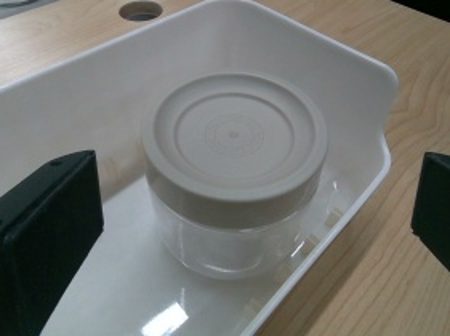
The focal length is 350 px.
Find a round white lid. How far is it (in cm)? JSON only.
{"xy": [236, 140], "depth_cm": 14.7}
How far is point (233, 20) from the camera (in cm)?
23.0
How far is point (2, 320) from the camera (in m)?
0.061
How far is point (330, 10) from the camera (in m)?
0.418
